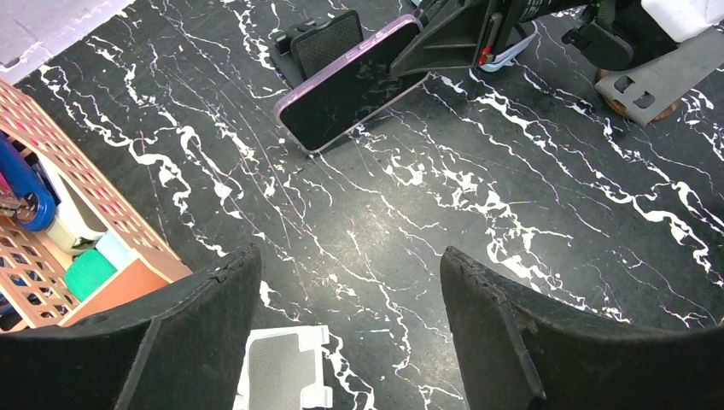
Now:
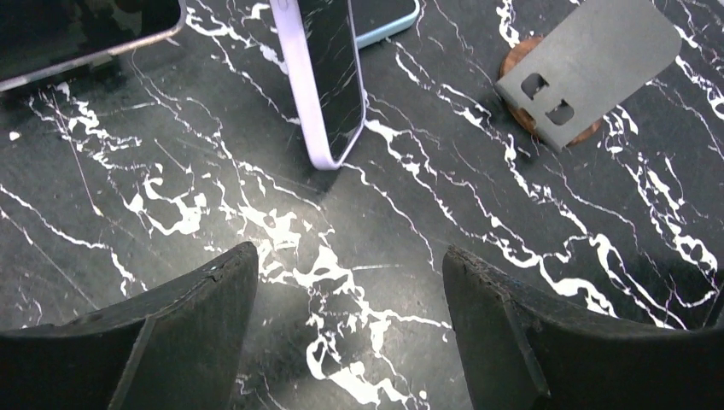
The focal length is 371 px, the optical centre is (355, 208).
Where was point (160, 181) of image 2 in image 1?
[399, 157]
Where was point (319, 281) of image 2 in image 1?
[490, 210]
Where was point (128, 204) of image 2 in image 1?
[385, 170]
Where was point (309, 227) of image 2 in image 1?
[481, 180]
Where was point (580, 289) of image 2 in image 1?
[665, 217]
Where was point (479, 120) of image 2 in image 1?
[584, 110]
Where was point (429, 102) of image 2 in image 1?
[548, 101]
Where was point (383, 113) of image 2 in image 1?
[519, 111]
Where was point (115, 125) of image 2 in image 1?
[372, 129]
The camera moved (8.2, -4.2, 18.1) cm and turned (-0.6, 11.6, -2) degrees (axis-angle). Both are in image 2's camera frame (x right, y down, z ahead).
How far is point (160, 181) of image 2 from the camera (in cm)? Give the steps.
Same point in image 1: (399, 157)
Lens distortion: small
Without the rotation = (399, 157) rotated by (0.6, -11.6, 2) degrees = (325, 153)
Disparity in x = 325 - 160 = 165 px
Pixels from centre = 325 - 355 = -30 px
Depth = (focal length × move right - pixels from centre × move ahead) / disparity = (371 × 8.2 - (-30) × 18.1) / 165 = (3042.2 - (-543)) / 165 = 3585.2 / 165 = 21.7 cm
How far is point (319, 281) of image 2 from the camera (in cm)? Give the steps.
Same point in image 1: (490, 210)
Lens distortion: small
Without the rotation = (490, 210) rotated by (0.6, -11.6, 2) degrees = (410, 209)
Disparity in x = 410 - 319 = 91 px
Pixels from centre = 410 - 355 = 55 px
Depth = (focal length × move right - pixels from centre × move ahead) / disparity = (371 × 8.2 - 55 × 18.1) / 91 = (3042.2 - 995.5) / 91 = 2046.7 / 91 = 22.5 cm
